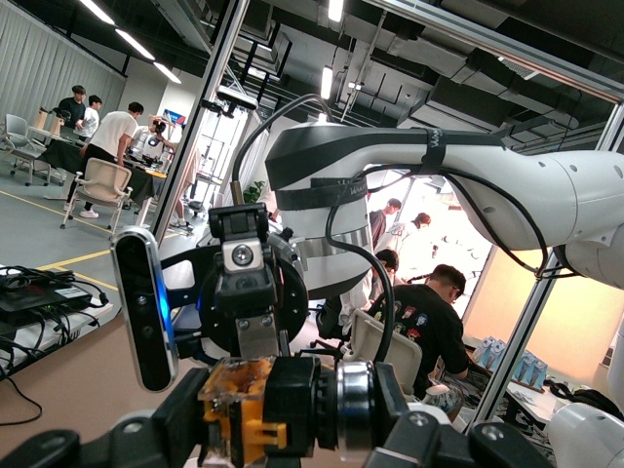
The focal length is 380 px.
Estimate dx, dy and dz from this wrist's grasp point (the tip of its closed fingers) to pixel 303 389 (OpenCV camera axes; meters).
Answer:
(0.006, -0.009, -0.032)

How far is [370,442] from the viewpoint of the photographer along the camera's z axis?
13.0 centimetres

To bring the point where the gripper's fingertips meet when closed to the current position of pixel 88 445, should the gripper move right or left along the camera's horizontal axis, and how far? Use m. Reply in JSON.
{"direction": "left", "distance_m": 0.055}

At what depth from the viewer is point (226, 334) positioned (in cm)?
22.5

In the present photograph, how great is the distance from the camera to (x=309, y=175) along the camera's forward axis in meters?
0.367

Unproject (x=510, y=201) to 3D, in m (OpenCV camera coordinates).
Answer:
(0.199, -0.037, 0.383)

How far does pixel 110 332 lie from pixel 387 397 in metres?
1.126

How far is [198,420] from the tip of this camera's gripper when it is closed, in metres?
0.043

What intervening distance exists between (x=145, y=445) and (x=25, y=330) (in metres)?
1.028

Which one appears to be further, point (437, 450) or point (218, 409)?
point (218, 409)

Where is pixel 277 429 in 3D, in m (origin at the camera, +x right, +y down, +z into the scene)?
(-0.013, 0.065, 0.128)

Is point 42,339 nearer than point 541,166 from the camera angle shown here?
No

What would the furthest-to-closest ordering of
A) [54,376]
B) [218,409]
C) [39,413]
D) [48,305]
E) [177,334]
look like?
[48,305], [54,376], [39,413], [177,334], [218,409]

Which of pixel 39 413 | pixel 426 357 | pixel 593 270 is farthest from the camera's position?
pixel 426 357

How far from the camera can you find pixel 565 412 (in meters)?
0.660

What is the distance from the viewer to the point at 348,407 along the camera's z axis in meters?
0.131

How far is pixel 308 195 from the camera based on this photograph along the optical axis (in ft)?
1.223

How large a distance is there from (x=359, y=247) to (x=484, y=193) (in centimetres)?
14.4

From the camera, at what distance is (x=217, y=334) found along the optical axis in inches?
8.86

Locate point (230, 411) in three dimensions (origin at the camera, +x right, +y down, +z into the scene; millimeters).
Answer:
(-29, 60, 130)

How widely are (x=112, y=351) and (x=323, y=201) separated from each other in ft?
2.851

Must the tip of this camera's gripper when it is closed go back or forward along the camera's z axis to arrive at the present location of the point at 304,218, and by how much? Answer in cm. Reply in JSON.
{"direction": "forward", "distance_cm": 21.6}

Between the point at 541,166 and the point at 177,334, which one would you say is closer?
the point at 177,334

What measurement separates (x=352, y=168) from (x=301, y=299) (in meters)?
0.163

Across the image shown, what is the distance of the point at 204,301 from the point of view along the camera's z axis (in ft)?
0.735

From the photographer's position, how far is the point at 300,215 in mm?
380

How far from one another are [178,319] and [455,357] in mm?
1966
